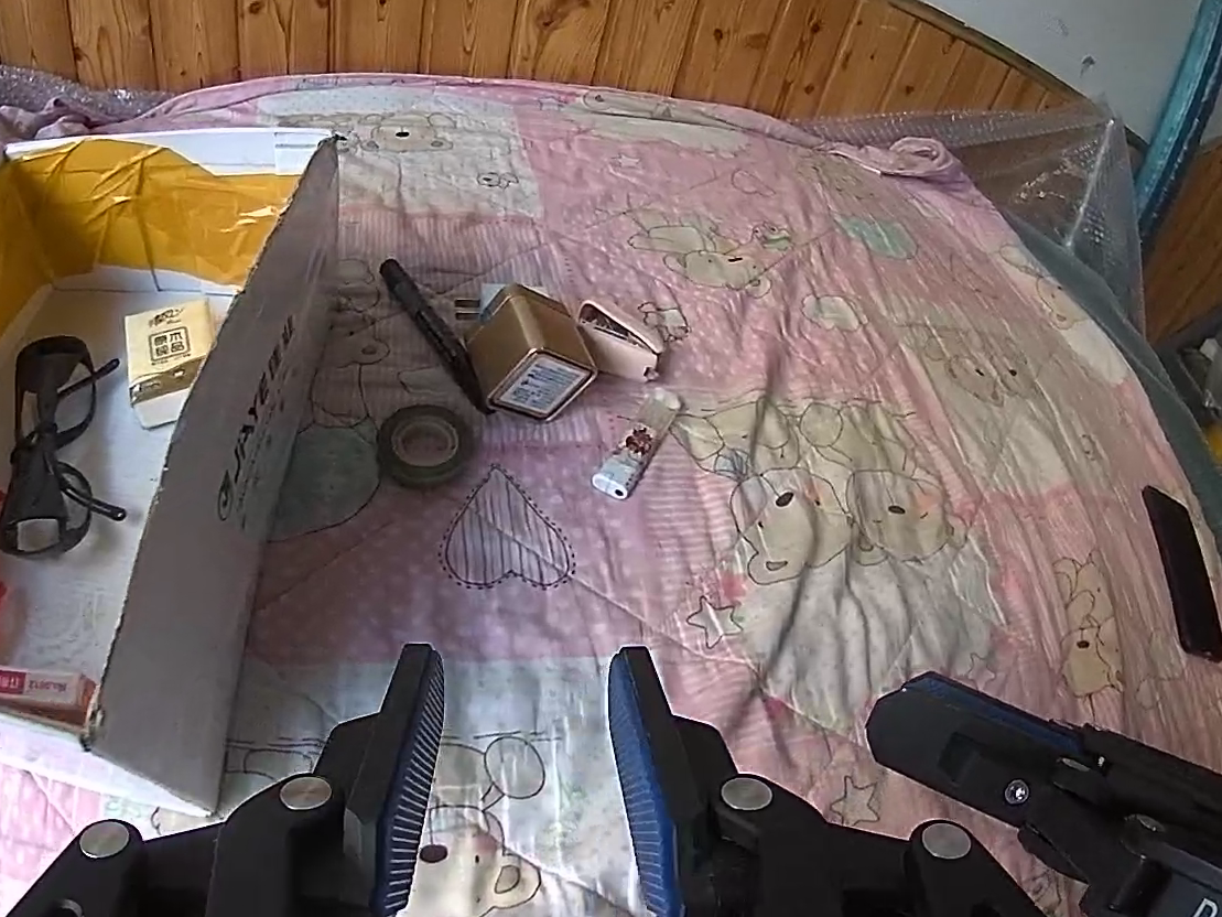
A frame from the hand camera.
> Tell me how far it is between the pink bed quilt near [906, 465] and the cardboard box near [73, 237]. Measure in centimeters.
54.6 cm
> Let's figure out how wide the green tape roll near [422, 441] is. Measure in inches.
1.9 in
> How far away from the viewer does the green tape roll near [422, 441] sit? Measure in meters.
0.337 m
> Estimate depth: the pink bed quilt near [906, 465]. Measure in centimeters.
38.4 cm
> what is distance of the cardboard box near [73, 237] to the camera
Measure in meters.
0.333 m
